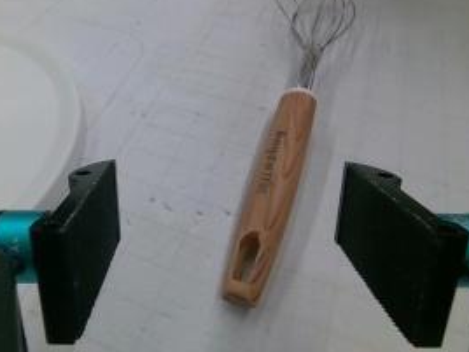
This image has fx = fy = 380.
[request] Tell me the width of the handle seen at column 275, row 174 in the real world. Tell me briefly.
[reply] roughly 0.8 inches
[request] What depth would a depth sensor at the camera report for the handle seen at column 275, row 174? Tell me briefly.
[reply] Roughly 7.1 inches.
